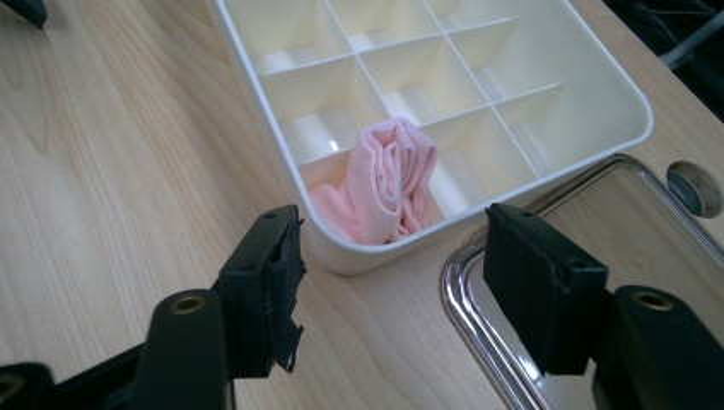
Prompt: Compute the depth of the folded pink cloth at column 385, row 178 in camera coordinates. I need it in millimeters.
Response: 175 mm

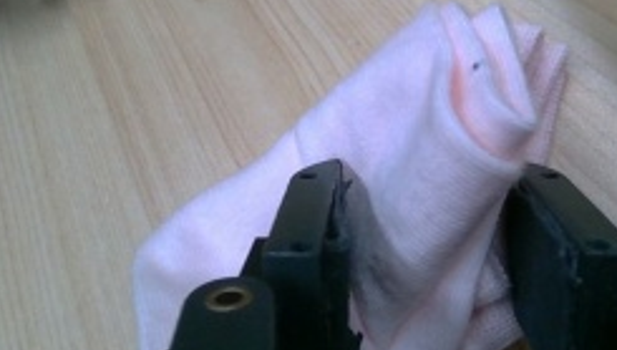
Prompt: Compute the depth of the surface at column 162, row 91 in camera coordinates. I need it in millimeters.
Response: 168 mm

